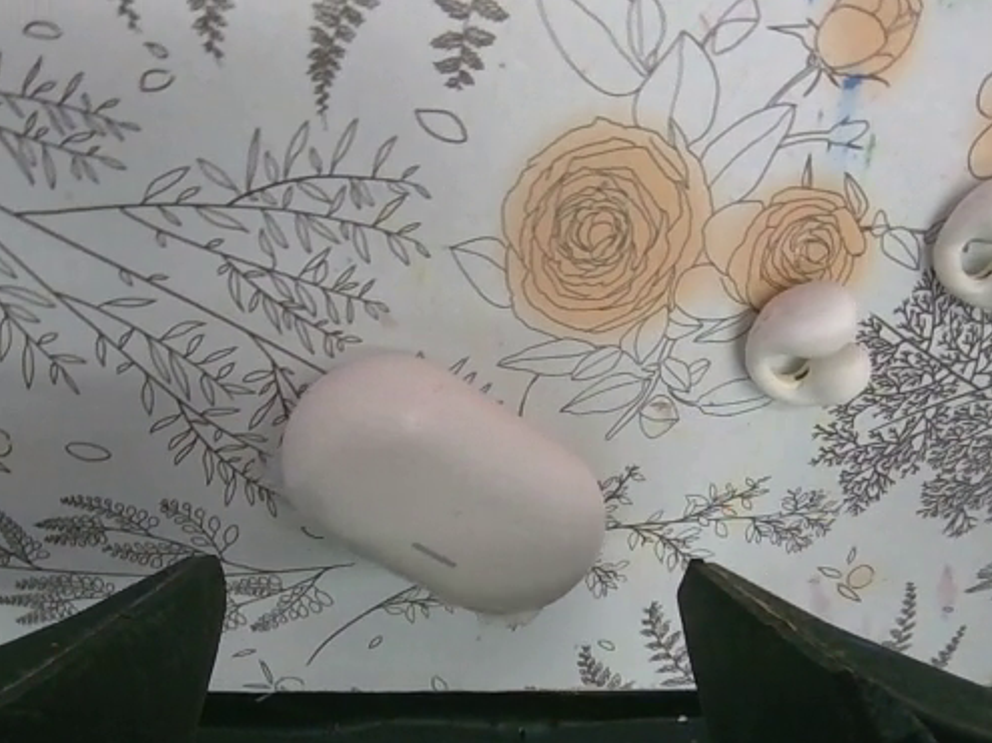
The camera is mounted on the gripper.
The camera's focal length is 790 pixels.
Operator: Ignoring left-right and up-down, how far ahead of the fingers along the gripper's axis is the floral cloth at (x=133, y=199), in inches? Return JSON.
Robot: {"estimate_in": 1.5}
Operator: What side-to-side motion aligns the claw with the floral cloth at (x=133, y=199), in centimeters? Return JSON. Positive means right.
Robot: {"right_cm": -5.4}
